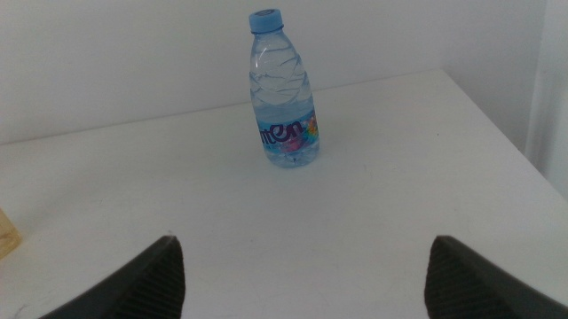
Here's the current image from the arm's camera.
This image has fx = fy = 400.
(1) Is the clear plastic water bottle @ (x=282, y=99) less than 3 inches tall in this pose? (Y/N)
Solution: N
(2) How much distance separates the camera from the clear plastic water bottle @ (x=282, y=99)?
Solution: 16.2 inches
